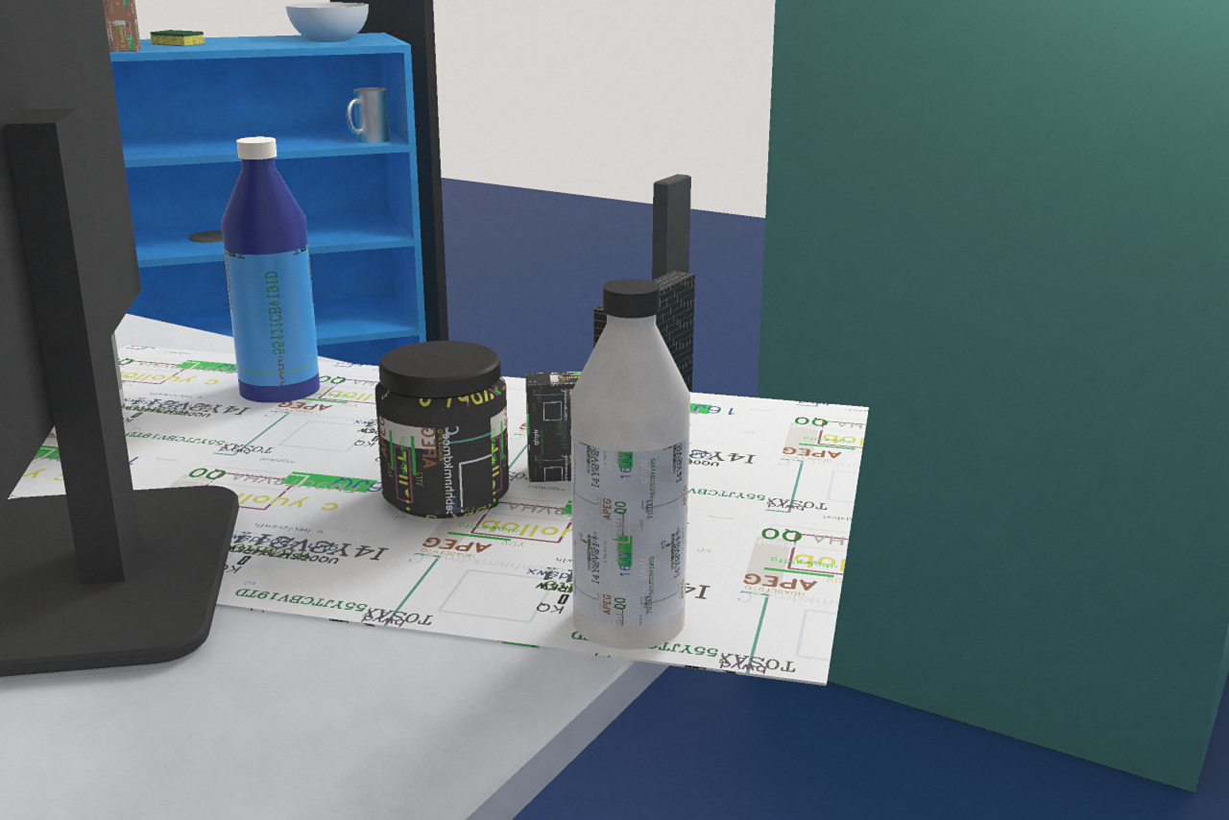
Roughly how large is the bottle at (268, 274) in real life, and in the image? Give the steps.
Actual size ≈ 21.6 cm
Opposite edges: (256, 137), (280, 401)
Size in pixels = √((280 - 256)² + (401 - 137)²) = 265 px
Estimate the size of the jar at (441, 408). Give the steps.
Actual size ≈ 12.4 cm
Opposite edges: (437, 340), (449, 518)
Size in pixels = √((449 - 437)² + (518 - 340)²) = 178 px
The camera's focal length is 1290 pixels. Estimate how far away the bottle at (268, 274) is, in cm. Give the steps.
Depth = focal length · actual size / size in pixels = 1290 · 21.6 / 265 = 105.1 cm
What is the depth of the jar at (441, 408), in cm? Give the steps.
Depth = focal length · actual size / size in pixels = 1290 · 12.4 / 178 = 89.9 cm
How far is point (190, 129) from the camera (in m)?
2.765
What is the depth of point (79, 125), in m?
0.723
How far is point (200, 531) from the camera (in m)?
0.832
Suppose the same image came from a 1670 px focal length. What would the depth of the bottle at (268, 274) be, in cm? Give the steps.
Depth = focal length · actual size / size in pixels = 1670 · 21.6 / 265 = 136.1 cm
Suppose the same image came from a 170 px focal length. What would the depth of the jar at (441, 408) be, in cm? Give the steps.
Depth = focal length · actual size / size in pixels = 170 · 12.4 / 178 = 11.8 cm
